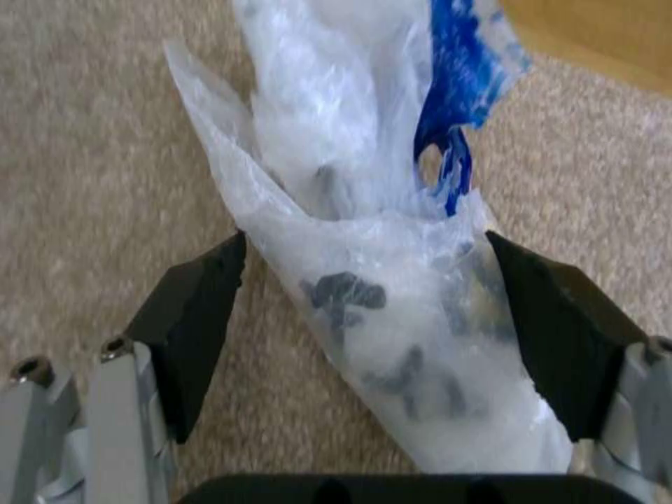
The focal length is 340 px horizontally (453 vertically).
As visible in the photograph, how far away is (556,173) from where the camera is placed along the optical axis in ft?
0.61

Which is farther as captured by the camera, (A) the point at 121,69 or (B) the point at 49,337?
(A) the point at 121,69

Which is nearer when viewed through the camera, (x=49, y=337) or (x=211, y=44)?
(x=49, y=337)

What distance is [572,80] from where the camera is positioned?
0.732 ft

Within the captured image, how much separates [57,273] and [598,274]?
240mm

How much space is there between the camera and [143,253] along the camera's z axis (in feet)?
0.45

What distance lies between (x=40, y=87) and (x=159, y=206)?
8.3 centimetres

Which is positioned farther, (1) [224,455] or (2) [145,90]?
(2) [145,90]

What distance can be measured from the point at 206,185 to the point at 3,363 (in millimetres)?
85

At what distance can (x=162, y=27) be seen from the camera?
190 mm

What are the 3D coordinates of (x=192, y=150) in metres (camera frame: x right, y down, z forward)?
(-0.069, -0.036, 0.161)

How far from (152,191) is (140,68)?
0.205ft

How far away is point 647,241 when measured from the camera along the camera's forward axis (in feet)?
0.58

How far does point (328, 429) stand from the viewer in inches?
4.91

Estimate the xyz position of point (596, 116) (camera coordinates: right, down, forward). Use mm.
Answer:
(164, -64, 212)

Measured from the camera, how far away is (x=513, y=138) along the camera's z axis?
0.632 ft

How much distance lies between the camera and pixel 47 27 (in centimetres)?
17.9

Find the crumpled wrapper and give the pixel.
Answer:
[377, 279]
